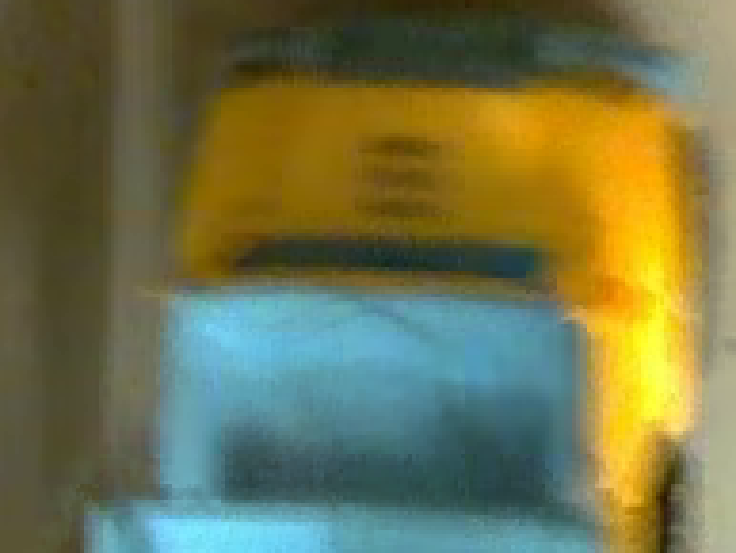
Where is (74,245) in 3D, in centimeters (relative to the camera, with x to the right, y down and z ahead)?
(-4.0, -0.4, 18.5)

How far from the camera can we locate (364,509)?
11.0 cm

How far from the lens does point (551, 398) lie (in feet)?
0.358

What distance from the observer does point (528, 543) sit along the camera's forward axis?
0.355ft

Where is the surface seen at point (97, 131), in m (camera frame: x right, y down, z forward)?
(-0.037, -0.020, 0.182)

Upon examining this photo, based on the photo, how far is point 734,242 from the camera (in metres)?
0.167

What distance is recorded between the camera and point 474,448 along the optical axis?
0.111 m

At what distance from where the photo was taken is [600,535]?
10.8 cm

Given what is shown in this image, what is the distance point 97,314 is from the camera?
7.48 inches

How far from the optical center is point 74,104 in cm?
18.0

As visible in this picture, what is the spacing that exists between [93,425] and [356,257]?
92 mm

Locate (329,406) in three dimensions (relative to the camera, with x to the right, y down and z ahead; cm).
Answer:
(-0.3, 1.2, 11.2)

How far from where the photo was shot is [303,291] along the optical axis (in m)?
0.112
